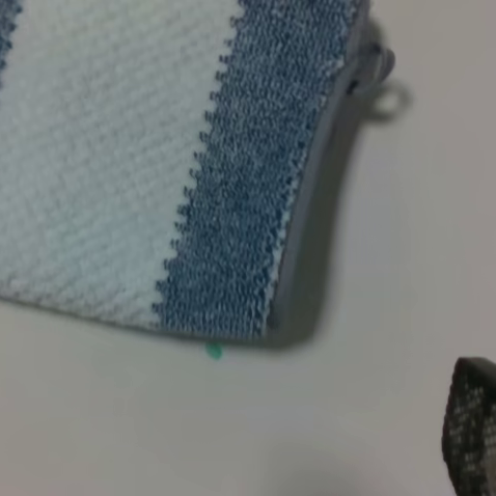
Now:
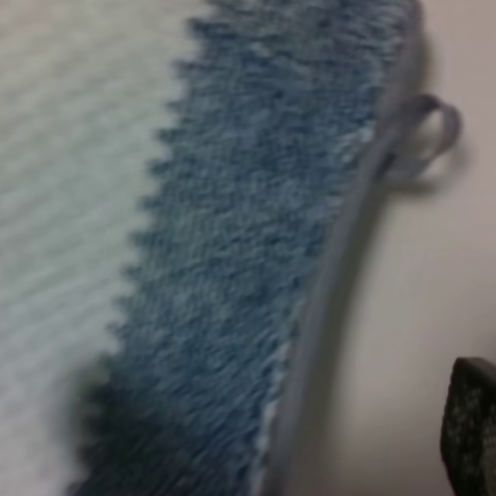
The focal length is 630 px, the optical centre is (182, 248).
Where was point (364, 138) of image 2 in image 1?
[338, 64]
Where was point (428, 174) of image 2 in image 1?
[384, 107]
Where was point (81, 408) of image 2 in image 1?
[168, 220]
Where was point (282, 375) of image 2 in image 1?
[291, 198]
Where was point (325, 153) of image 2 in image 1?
[315, 69]
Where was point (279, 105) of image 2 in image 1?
[288, 41]
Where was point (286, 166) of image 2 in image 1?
[292, 74]
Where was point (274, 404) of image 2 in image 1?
[286, 214]
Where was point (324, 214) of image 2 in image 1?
[315, 104]
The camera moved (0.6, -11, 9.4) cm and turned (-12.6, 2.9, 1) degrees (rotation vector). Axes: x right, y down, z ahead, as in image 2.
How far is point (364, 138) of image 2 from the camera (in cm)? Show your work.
Match in image 1: (338, 64)
Lens distortion: small
Corrected for the turn = (338, 64) rotated by (12.6, -2.9, -1) degrees = (313, -99)
Shift in y = -99 - 138 = -237 px
Pixels from centre = -99 - 248 = -347 px
Depth = (focal length * move down - pixels from centre * move ahead) / shift = (630 * (-11) - (-347) * 9.4) / (-237) = (-6930 - (-3261.8)) / (-237) = -3668.2 / (-237) = 15.5 cm
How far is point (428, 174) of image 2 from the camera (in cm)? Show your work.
Match in image 1: (384, 107)
Lens distortion: small
Corrected for the turn = (384, 107) rotated by (12.6, -2.9, -1) degrees = (360, -49)
Shift in y = -49 - 174 = -223 px
Pixels from centre = -49 - 248 = -297 px
Depth = (focal length * move down - pixels from centre * move ahead) / shift = (630 * (-11) - (-297) * 9.4) / (-223) = (-6930 - (-2791.8)) / (-223) = -4138.2 / (-223) = 18.6 cm
